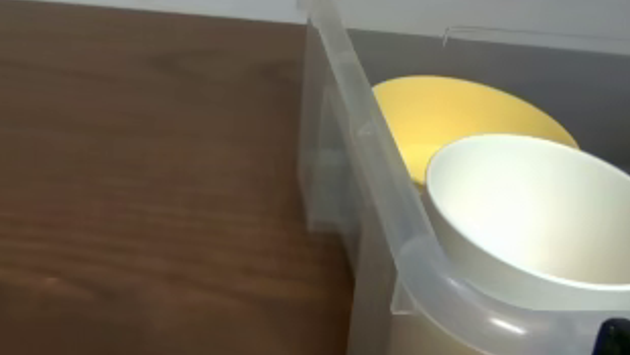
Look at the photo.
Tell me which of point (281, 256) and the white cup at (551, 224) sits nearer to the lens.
The white cup at (551, 224).
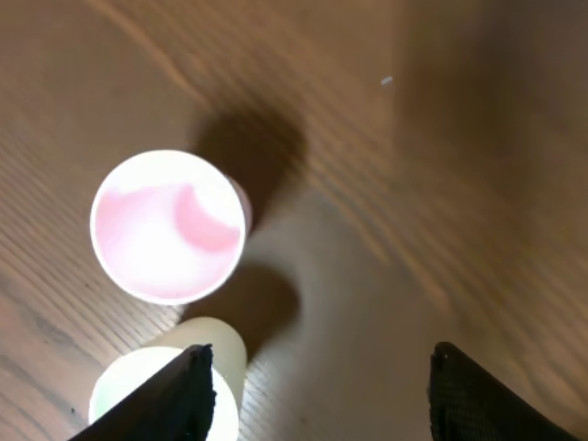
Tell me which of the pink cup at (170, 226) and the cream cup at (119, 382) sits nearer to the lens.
The cream cup.
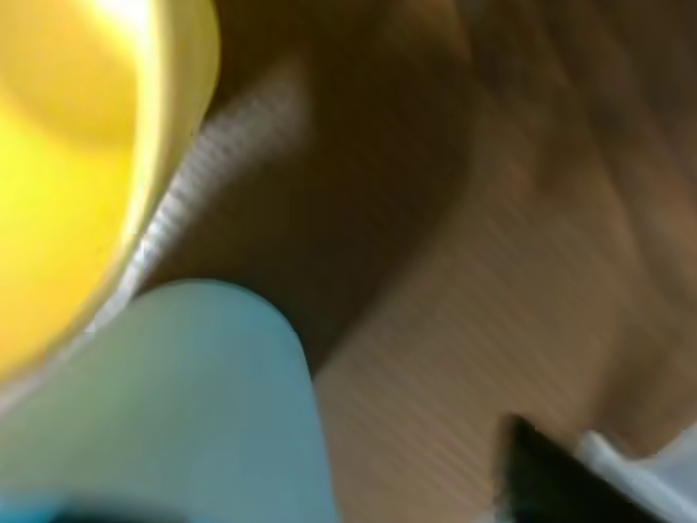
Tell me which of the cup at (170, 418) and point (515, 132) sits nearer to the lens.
The cup at (170, 418).
